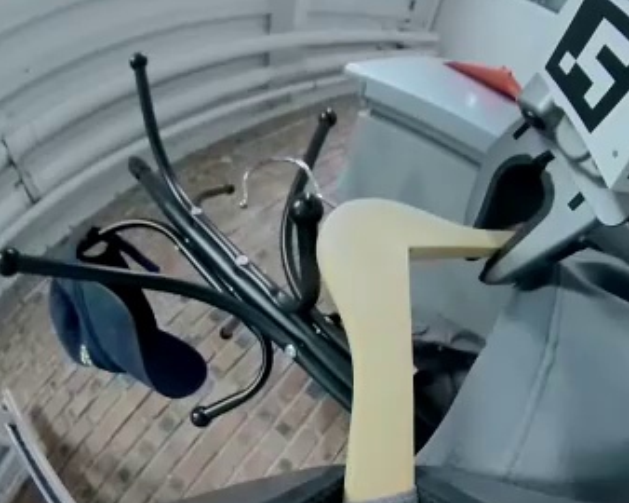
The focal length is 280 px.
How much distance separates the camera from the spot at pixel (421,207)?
41.4 centimeters
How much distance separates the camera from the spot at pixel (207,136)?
147.6 centimeters
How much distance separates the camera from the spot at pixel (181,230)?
31.7 centimeters
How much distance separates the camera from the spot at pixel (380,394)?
8.6 centimeters
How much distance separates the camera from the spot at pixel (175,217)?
32.3 centimeters
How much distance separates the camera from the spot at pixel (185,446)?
56.1 centimeters
